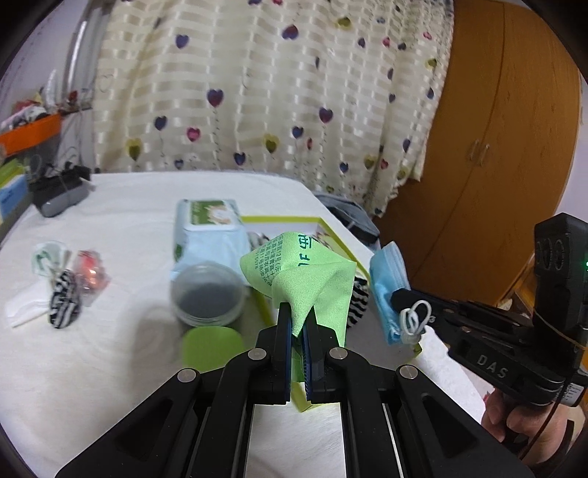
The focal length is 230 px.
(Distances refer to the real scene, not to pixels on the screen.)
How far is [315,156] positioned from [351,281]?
0.851 m

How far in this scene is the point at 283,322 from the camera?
0.325 feet

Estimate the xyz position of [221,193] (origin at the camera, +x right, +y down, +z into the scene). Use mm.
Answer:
(-156, -121, 462)

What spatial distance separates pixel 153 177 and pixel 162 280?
350mm

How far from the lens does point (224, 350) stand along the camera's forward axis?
0.489 ft

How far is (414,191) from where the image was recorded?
3.131 ft

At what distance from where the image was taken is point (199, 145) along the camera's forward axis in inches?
25.73

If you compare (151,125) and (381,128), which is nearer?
(151,125)

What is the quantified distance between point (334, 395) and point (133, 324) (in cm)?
22.7

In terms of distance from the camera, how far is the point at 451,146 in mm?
739

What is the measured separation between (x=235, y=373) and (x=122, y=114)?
0.737 metres

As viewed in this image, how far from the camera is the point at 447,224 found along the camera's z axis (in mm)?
817

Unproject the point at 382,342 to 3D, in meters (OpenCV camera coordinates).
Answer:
(0.111, 0.116, 0.251)

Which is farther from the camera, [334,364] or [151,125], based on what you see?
[151,125]

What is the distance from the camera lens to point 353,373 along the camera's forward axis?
66 mm

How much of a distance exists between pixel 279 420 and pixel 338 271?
147 mm

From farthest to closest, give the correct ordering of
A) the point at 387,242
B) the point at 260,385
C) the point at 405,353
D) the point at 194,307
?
the point at 387,242
the point at 405,353
the point at 194,307
the point at 260,385

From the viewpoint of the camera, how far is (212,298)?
18.7 cm

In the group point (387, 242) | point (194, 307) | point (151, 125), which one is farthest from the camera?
point (387, 242)

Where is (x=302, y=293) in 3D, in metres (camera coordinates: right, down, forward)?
(0.004, 0.021, 0.111)

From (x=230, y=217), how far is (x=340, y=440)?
0.279 meters

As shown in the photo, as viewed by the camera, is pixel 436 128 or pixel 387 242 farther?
pixel 387 242

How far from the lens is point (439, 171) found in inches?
32.26
